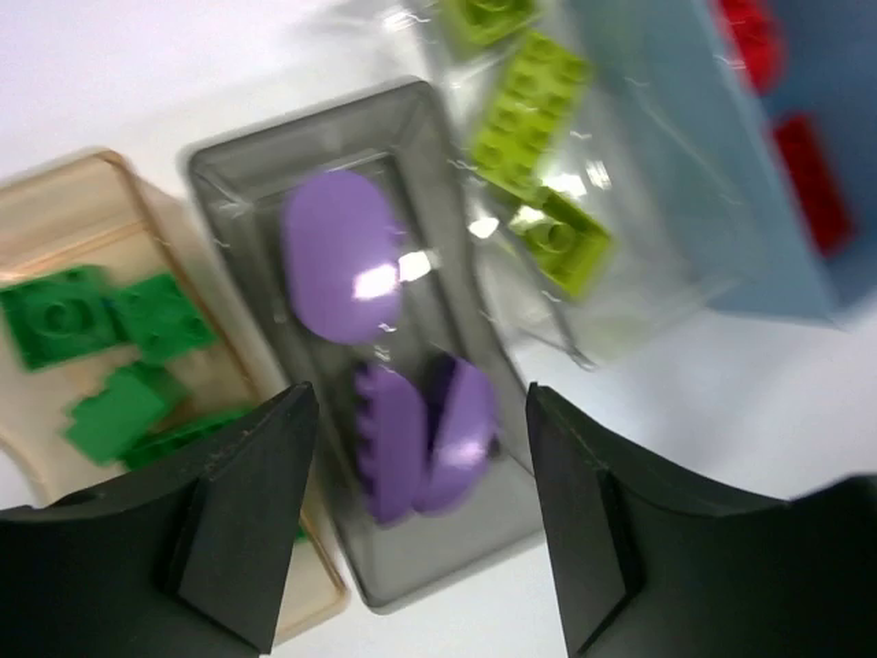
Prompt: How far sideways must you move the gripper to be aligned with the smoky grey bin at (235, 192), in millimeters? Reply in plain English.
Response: Lining my fingers up with the smoky grey bin at (235, 192) takes a sideways move of 59 mm to the left.

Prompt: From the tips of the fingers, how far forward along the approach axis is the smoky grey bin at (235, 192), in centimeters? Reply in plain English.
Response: Along the gripper's pointing direction, the smoky grey bin at (235, 192) lies ahead of the fingertips by 6.2 cm.

